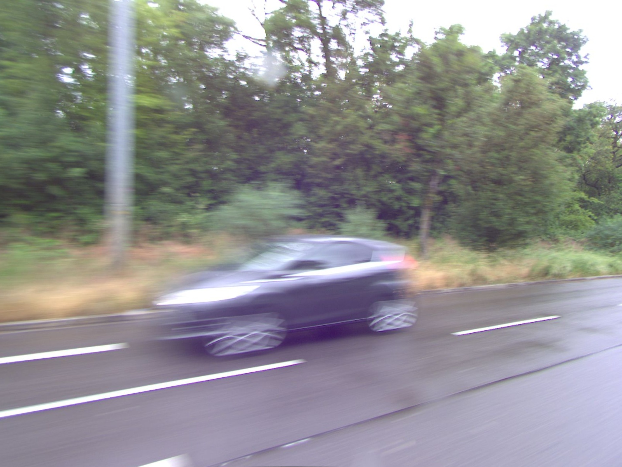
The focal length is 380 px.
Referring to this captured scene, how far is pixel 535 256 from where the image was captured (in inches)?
654

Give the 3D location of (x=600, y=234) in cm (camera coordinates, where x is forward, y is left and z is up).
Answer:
(1986, -1449, -4)

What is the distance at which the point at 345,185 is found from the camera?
18855 millimetres

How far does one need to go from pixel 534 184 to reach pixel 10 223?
17130 mm

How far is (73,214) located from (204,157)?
21.5 ft

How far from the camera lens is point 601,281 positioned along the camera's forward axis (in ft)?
44.1

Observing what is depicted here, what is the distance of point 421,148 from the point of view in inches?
474

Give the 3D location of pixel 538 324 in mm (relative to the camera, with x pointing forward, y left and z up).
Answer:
(6738, -3893, -1503)

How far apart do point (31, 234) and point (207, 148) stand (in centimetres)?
841

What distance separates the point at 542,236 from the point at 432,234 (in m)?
11.8

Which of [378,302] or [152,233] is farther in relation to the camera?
[152,233]

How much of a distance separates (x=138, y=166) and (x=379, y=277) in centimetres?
1142

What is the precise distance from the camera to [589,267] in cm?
1619

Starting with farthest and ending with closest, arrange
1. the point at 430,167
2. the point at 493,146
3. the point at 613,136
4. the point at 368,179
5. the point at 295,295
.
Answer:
1. the point at 613,136
2. the point at 368,179
3. the point at 493,146
4. the point at 430,167
5. the point at 295,295

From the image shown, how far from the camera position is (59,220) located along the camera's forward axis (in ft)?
40.3

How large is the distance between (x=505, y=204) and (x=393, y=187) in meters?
7.03

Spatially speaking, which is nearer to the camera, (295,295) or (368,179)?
(295,295)

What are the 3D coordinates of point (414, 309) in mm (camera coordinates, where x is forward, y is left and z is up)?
(6294, -1679, -1182)

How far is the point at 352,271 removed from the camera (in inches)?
221

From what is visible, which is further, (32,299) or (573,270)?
(573,270)

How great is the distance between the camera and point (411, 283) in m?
6.11

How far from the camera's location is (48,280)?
7.10 metres

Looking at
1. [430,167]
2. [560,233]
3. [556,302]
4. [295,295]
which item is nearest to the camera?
[295,295]
